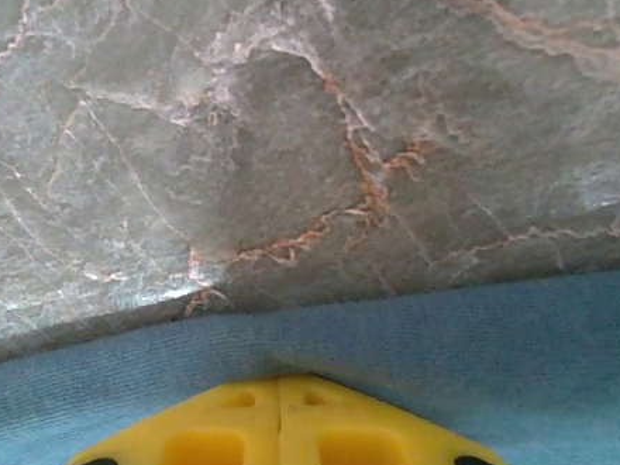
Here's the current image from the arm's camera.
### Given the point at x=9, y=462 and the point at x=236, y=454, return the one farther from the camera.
The point at x=9, y=462

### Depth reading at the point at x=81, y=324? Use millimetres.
94 mm

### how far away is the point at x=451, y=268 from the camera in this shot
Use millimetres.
80 mm

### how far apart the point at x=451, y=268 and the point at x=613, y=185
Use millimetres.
23 mm

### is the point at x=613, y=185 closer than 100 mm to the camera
Yes

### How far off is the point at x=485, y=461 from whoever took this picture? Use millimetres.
66 mm

